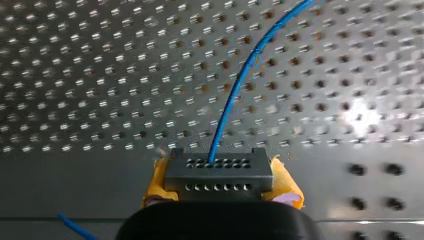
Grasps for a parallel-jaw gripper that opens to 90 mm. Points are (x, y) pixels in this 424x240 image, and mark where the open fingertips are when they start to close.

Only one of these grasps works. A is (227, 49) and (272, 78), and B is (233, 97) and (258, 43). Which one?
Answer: A

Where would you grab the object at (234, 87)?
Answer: [[234, 54], [265, 72]]

